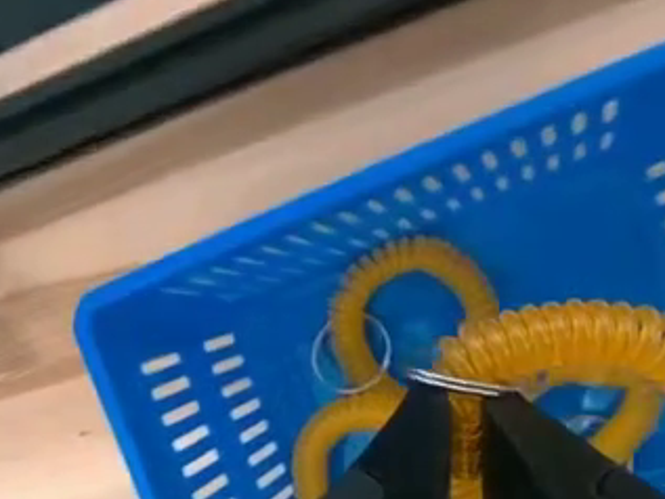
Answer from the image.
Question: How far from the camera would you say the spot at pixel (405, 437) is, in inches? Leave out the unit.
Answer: 3.2

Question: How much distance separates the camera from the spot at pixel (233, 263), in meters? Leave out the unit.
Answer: 0.170

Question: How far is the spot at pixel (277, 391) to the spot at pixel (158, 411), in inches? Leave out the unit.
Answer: 1.8

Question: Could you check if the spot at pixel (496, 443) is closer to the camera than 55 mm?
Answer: no

